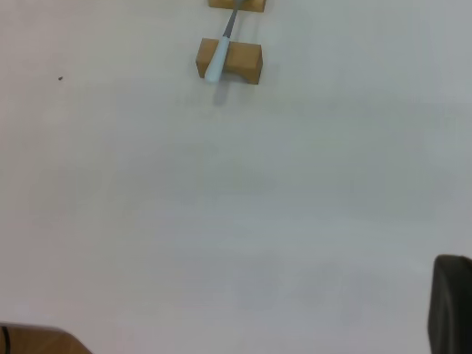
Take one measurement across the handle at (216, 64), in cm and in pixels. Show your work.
Actual size ≈ 4.9 cm
Endpoints: (209, 82), (229, 38)
Size in the image = √((229 - 209)² + (82 - 38)²) = 48 px
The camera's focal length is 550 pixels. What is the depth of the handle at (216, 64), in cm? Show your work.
Distance = focal length × actual size / size in the image = 550 × 4.9 / 48 = 56.1 cm
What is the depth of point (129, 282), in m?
0.470
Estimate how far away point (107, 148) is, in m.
0.534
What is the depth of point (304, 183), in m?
0.513
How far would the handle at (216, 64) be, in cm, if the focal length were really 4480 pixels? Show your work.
Distance = focal length × actual size / size in the image = 4480 × 4.9 / 48 = 457.3 cm
